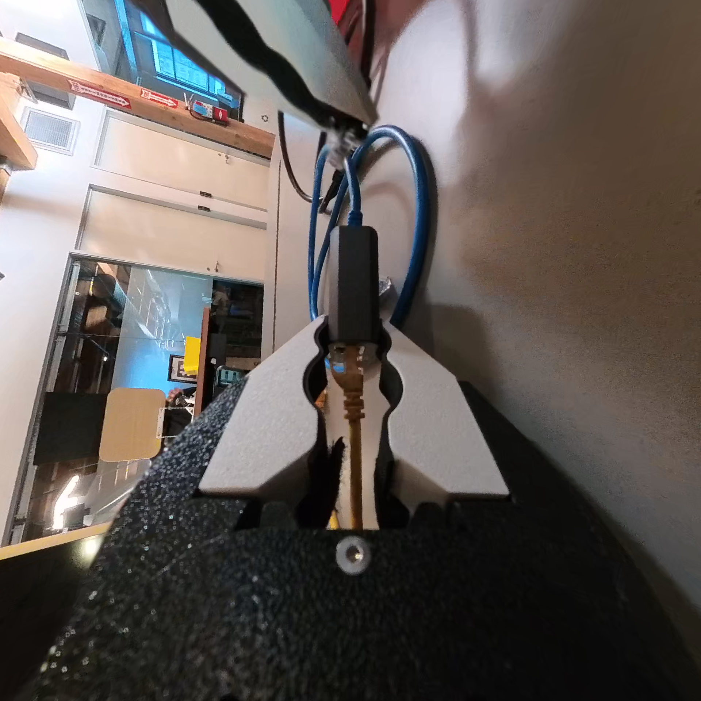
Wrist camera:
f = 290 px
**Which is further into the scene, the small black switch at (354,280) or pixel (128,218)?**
Pixel (128,218).

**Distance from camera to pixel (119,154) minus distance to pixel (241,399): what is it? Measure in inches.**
149.4 inches.

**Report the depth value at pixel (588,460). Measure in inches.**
3.0 inches.

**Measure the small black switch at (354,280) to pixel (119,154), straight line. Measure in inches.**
215.3 inches.

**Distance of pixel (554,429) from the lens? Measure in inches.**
3.3 inches.

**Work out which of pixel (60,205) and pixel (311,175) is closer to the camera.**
Pixel (311,175).

